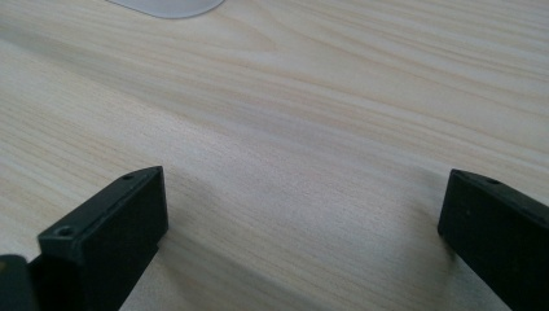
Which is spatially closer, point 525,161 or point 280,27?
point 525,161

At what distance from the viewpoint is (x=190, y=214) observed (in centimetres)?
9.9

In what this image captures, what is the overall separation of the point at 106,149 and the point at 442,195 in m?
0.129

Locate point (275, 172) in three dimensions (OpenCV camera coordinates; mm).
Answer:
(0, 7, 106)

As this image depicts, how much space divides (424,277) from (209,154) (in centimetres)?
8.5

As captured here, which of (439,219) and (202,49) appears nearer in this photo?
(439,219)

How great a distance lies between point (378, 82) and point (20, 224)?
149 mm

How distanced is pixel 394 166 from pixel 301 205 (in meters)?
0.039

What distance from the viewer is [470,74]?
0.410ft

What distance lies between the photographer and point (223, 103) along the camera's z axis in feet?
0.394

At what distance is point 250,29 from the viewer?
0.458ft

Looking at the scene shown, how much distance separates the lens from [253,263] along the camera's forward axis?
92 millimetres

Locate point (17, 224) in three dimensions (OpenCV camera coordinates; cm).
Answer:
(-9.1, 2.5, 9.9)

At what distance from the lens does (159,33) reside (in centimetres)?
13.9

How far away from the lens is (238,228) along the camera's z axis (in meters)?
0.097

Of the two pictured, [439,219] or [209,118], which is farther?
[209,118]

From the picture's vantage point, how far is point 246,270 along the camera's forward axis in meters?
0.091

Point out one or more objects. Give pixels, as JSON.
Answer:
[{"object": "box", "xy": [168, 7]}]
